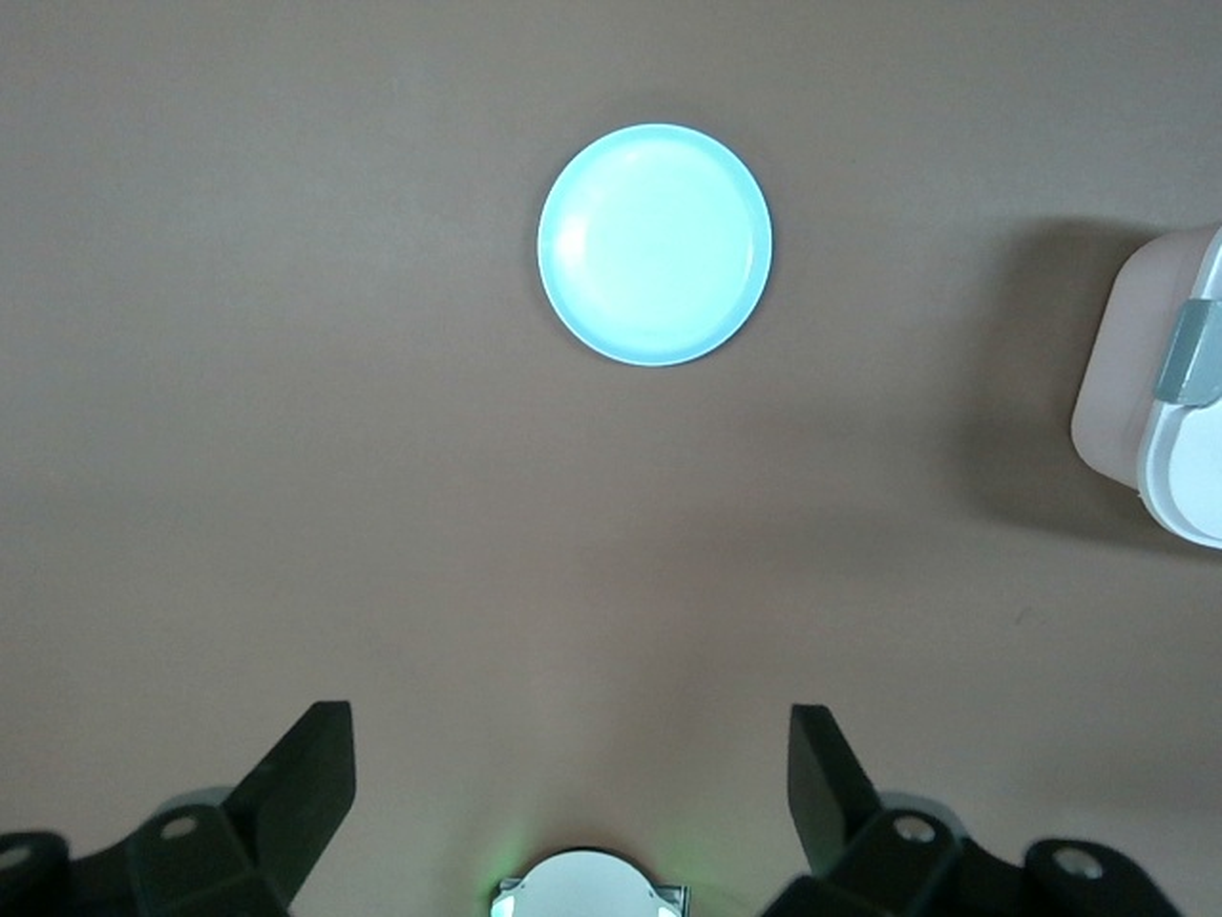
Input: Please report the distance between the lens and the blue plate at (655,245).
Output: It's about 0.594 m away.
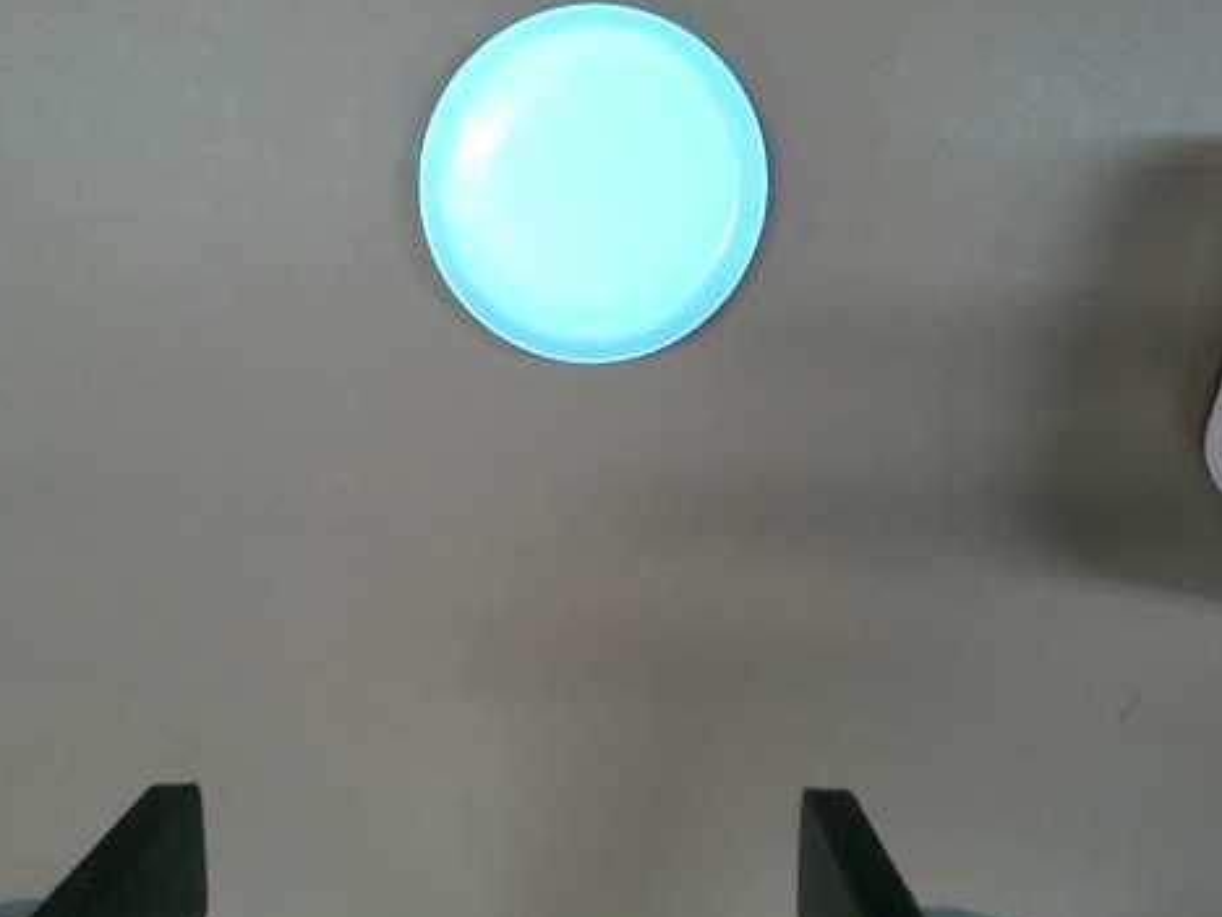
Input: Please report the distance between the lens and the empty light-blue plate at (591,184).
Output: It's about 0.546 m away.
